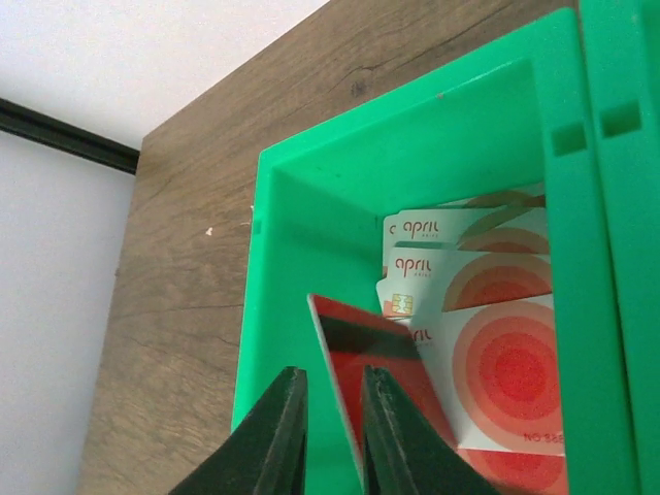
Which is farther from the spot the photo was taken from, the spot at column 386, row 336 or the spot at column 642, row 316? the spot at column 386, row 336
camera to the spot at column 319, row 80 distance pls 29.5cm
For the log: distance between the spot at column 319, row 80 and the spot at column 386, row 336? 21.2cm
Report the depth value at the spot at column 498, row 472. 14.5cm
So how far away from us is the spot at column 508, row 76 in this picture? 10.6cm
distance camera the spot at column 631, row 275 7.3cm
